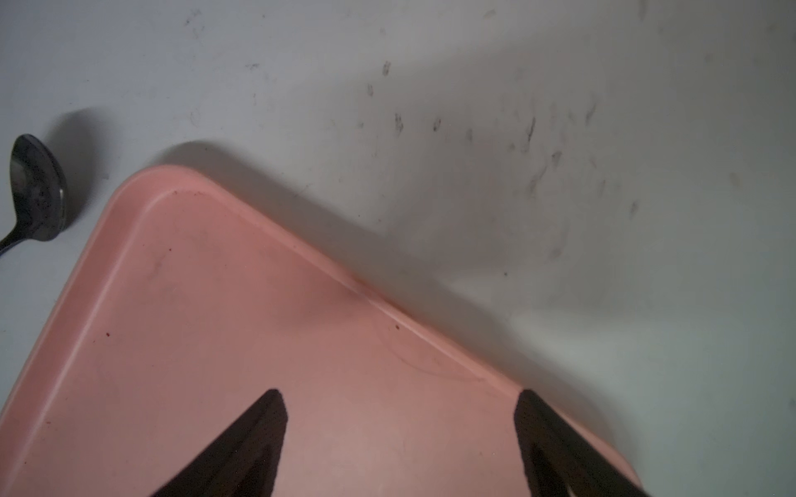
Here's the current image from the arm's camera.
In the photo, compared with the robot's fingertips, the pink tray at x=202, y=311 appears higher.
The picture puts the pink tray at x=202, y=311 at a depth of 13.7 cm.
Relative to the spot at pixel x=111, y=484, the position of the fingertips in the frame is higher.
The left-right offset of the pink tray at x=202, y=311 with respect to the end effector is 9.7 cm left.
